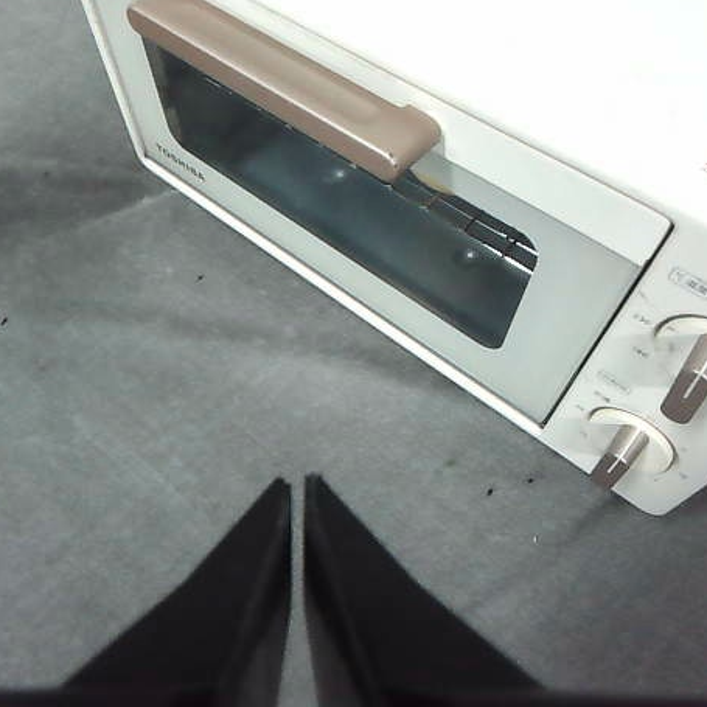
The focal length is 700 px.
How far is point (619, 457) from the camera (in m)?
0.28
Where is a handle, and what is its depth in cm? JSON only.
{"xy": [379, 135], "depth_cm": 23.8}
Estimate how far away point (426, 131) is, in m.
0.24
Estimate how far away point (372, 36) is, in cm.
24.6
